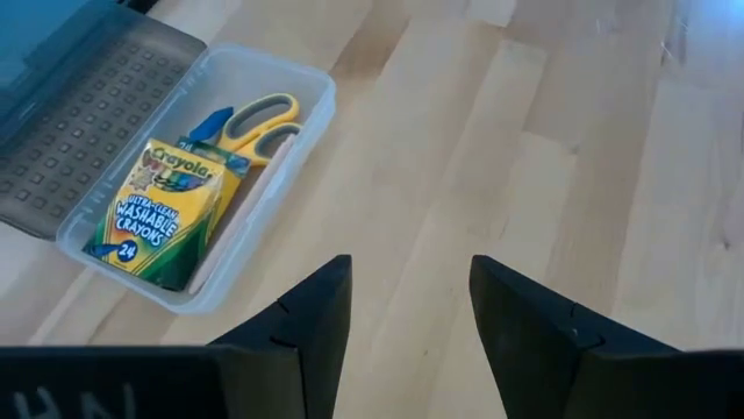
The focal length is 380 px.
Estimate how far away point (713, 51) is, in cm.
34.5
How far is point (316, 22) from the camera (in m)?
0.40
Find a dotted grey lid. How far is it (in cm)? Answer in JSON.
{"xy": [61, 151], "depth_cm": 33.9}
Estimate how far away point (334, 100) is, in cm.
33.1
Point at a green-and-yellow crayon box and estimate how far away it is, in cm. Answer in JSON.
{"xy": [177, 191], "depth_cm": 27.9}
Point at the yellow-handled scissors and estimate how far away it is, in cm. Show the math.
Position in the image: (251, 144)
Opposite edges: (236, 153), (293, 96)
Apparent span = sqrt((293 - 236)^2 + (153 - 96)^2) = 81 px
True span ≈ 7.3 cm
Distance = focal length * true span / apparent span = 380 * 7.3 / 81 = 34.2 cm
